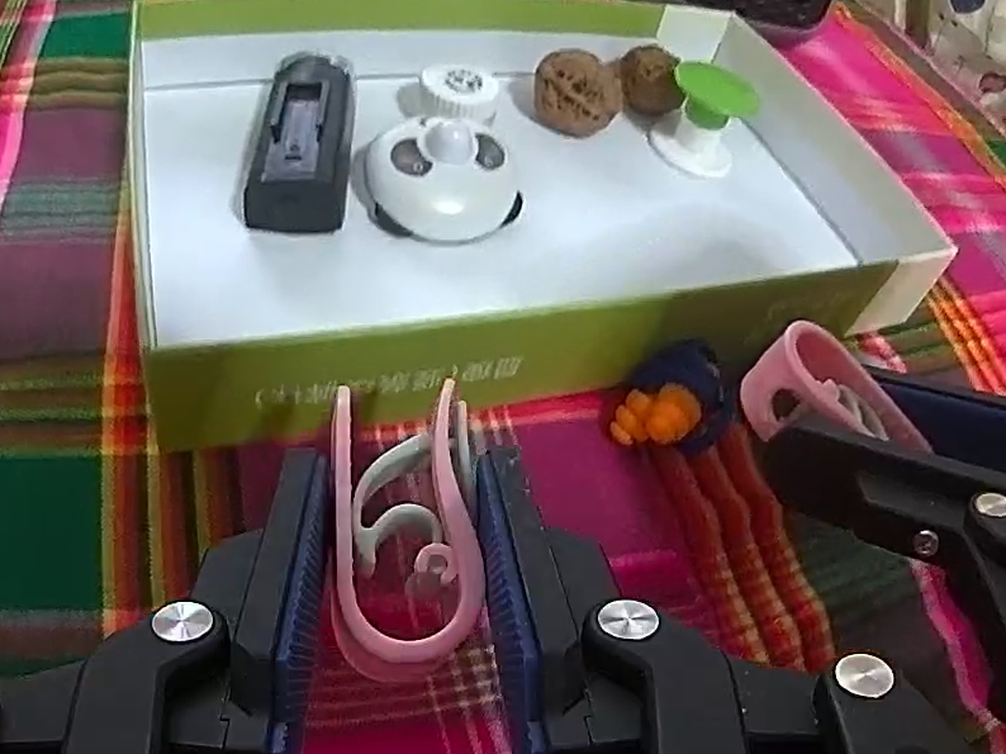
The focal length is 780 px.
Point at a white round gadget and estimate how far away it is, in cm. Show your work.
Pixel: (439, 186)
Edges: (435, 116), (444, 244)
Span in the image = √((444 - 435)² + (244 - 116)²) = 128 px
Real span ≈ 3.6 cm
Distance from the camera = focal length · real span / span in the image = 780 · 3.6 / 128 = 21.9 cm
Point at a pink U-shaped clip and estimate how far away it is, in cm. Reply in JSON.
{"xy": [392, 657], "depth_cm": 10.3}
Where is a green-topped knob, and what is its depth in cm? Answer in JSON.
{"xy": [712, 114], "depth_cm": 25.6}
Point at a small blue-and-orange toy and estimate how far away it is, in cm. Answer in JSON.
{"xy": [672, 403], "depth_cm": 17.2}
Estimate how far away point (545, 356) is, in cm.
17.3
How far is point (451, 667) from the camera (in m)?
0.14
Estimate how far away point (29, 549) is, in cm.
14.3
